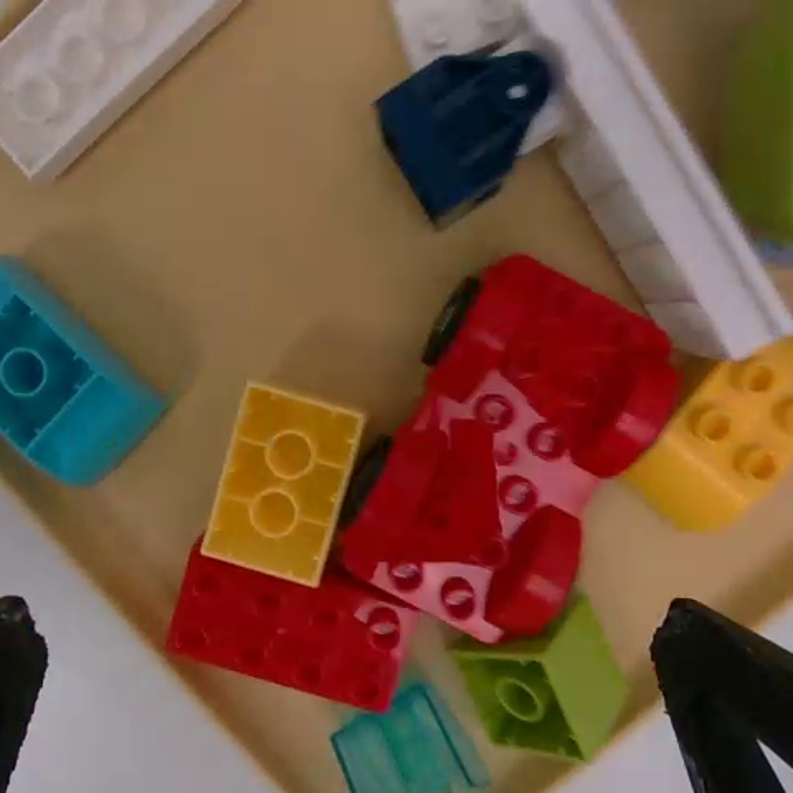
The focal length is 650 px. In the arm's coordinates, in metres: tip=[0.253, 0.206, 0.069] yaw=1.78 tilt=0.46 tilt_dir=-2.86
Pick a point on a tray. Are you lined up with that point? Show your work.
Tray: at (280, 182)
Spot straight below the gripper: (352, 536)
Gap right in the image ≈ -0.021 m
Gap up in the image ≈ 0.099 m
Image right, in the arm's axes = (cos(yaw), sin(yaw)) = (cos(1.78), sin(1.78)) = (-0.208, 0.978)
Image up, in the arm's axes = (-sin(yaw), cos(yaw)) = (-0.978, -0.208)
Move = gap right × image right + gap up × image up = -0.021 × (-0.208, 0.978) + 0.099 × (-0.978, -0.208) = (-0.092, -0.041) m
Target = tip + move = (0.253, 0.206) + (-0.092, -0.041) = (0.161, 0.165) m
Distance to move = √((-0.092)² + (-0.041)²) = 0.101 m
Lined up (within 0.02 m)? 0.101 ≥ 0.02, so no
